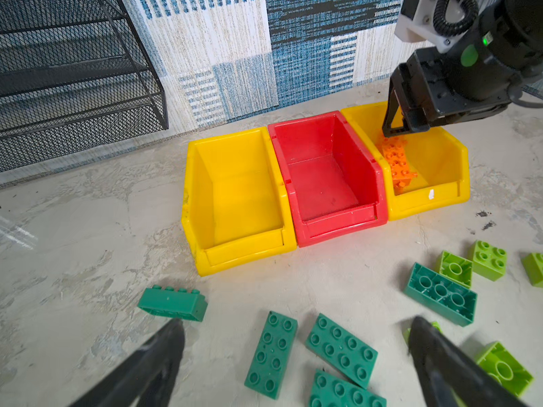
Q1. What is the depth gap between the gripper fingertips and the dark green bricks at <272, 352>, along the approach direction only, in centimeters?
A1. Around 7 cm forward.

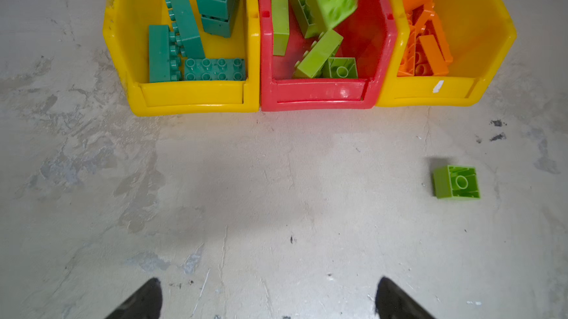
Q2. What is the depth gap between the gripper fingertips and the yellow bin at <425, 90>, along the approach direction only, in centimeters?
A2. Around 17 cm forward.

